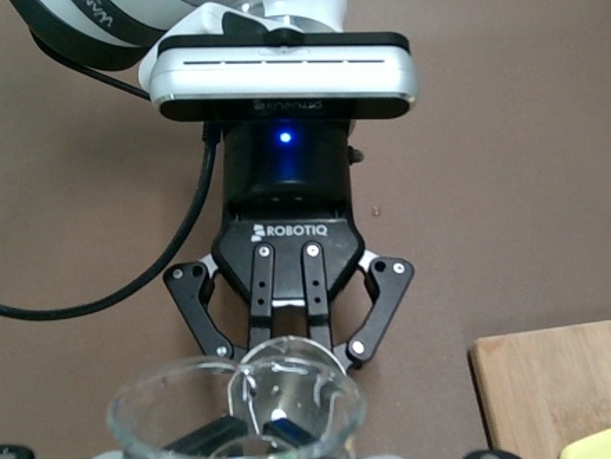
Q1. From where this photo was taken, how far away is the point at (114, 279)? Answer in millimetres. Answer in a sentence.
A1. Along the camera's viewing axis, the point at (114, 279) is 413 mm out.

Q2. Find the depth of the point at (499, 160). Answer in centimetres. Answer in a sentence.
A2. The z-distance from the camera to the point at (499, 160) is 43.1 cm.

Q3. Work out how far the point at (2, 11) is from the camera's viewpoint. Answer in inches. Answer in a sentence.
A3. The z-distance from the camera to the point at (2, 11) is 22.4 in.

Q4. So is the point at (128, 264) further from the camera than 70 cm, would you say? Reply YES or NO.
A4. NO

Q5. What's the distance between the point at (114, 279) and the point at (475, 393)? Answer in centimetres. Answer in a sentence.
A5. A straight line from the point at (114, 279) to the point at (475, 393) would be 27.6 cm long.

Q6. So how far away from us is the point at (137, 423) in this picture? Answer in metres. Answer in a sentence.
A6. The distance between the lens and the point at (137, 423) is 0.141 m.

